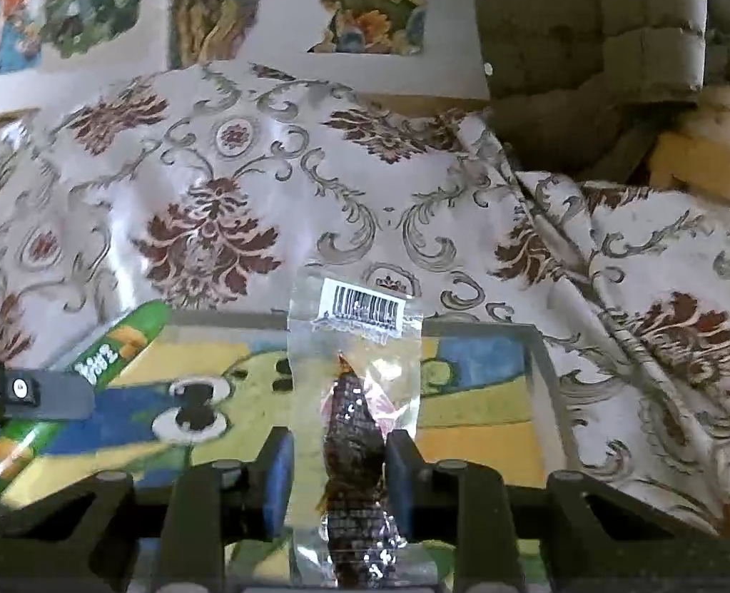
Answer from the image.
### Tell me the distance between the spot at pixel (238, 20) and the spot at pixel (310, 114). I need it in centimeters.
45.9

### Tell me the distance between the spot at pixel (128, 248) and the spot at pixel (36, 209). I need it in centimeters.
15.2

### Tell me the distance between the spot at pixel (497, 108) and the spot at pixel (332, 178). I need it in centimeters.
35.2

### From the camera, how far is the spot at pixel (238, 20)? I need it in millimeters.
971

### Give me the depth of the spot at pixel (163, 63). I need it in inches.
38.8

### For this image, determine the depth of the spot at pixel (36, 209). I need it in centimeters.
53.7

